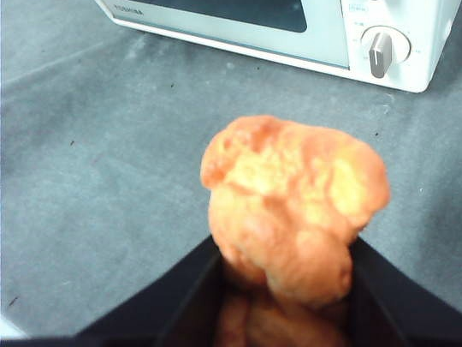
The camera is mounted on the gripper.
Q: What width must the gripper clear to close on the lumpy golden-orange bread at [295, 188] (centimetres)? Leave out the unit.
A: 3.8
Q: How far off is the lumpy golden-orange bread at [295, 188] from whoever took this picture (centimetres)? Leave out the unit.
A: 8.9
